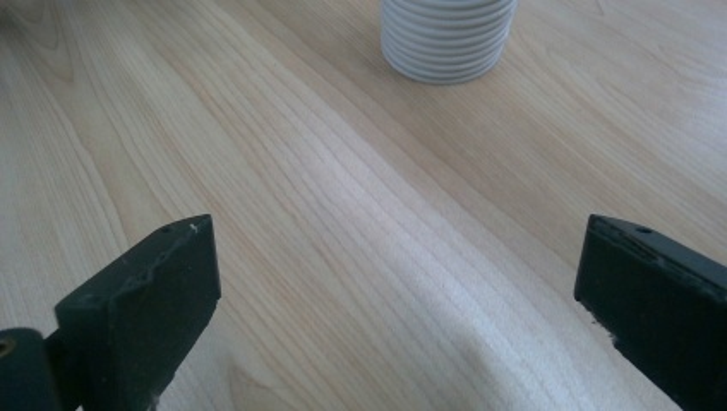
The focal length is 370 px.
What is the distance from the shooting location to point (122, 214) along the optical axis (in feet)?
0.60

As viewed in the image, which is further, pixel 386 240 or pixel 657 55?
pixel 657 55

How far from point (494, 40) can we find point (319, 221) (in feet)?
0.42

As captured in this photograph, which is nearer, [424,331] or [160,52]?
[424,331]

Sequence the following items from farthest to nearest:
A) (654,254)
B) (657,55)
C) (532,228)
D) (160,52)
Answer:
(160,52) → (657,55) → (532,228) → (654,254)

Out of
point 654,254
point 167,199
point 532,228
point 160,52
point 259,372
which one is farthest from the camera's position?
point 160,52

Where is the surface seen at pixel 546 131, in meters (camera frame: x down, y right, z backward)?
(-0.038, 0.094, -0.190)

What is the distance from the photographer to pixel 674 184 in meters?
0.17

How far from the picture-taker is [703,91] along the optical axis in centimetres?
19.4

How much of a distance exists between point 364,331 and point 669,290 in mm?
106

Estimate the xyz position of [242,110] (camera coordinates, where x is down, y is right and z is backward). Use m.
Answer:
(-0.053, -0.068, -0.210)

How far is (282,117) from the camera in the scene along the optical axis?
0.676 ft

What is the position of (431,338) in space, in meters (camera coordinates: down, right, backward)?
(0.053, 0.027, -0.147)

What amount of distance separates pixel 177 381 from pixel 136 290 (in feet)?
0.35

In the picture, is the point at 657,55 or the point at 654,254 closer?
the point at 654,254

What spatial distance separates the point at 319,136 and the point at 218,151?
5.4 cm

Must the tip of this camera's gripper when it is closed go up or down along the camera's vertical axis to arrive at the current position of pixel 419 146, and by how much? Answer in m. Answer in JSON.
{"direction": "up", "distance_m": 0.036}

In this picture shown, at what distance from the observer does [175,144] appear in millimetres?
202

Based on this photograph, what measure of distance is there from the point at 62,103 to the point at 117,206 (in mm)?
94

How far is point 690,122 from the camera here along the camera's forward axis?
0.609 feet

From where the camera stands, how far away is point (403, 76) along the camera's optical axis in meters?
0.21

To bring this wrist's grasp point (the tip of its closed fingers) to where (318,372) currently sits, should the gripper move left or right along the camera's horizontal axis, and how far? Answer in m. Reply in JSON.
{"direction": "left", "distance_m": 0.026}

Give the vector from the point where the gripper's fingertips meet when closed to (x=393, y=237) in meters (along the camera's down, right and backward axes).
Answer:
(0.008, 0.005, -0.056)

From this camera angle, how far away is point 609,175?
17.5 centimetres

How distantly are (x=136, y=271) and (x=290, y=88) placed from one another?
0.562 feet

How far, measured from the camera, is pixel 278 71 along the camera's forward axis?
22.4 cm

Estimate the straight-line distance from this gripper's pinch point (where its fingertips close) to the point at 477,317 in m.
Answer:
0.07
